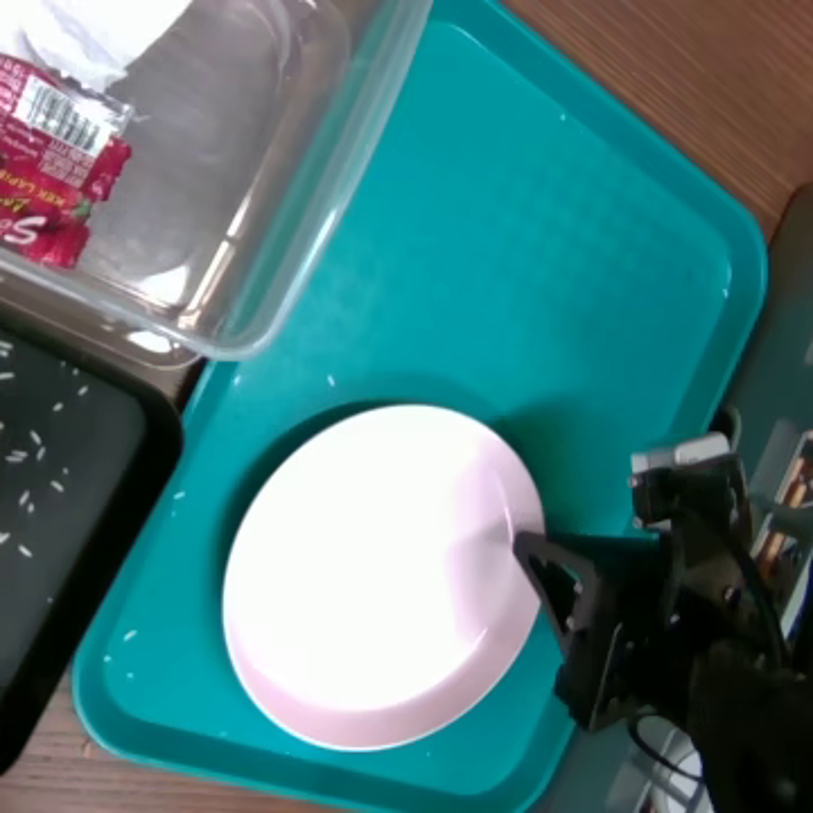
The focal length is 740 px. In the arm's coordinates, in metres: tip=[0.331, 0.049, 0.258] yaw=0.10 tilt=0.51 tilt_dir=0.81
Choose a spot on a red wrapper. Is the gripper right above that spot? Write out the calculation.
Red wrapper: at (10, 138)
Spot straight below the gripper: (120, 410)
Error right in the picture ≈ -0.040 m
Error up in the picture ≈ 0.109 m
Picture right, in the arm's axes = (cos(yaw), sin(yaw)) = (cos(0.10), sin(0.10)) = (0.995, 0.100)
Picture up, in the arm's axes = (-sin(yaw), cos(yaw)) = (-0.100, 0.995)
Move = error right * picture right + error up * picture up = -0.040 * (0.995, 0.100) + 0.109 * (-0.100, 0.995) = (-0.051, 0.104) m
Goal = tip + move = (0.331, 0.049) + (-0.051, 0.104) = (0.280, 0.153) m
Distance to move = sqrt((-0.051)^2 + 0.104^2) = 0.116 m
Lined up (within 0.02 m)? 0.116 >= 0.02, so no
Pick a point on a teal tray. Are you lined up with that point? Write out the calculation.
Teal tray: at (531, 296)
Spot straight below the gripper: (120, 410)
Error right in the picture ≈ 0.224 m
Error up in the picture ≈ 0.054 m
Picture right, in the arm's axes = (cos(yaw), sin(yaw)) = (cos(0.10), sin(0.10)) = (0.995, 0.100)
Picture up, in the arm's axes = (-sin(yaw), cos(yaw)) = (-0.100, 0.995)
Move = error right * picture right + error up * picture up = 0.224 * (0.995, 0.100) + 0.054 * (-0.100, 0.995) = (0.217, 0.076) m
Goal = tip + move = (0.331, 0.049) + (0.217, 0.076) = (0.548, 0.125) m
Distance to move = sqrt(0.217^2 + 0.076^2) = 0.230 m
Lined up (within 0.02 m)? 0.230 >= 0.02, so no
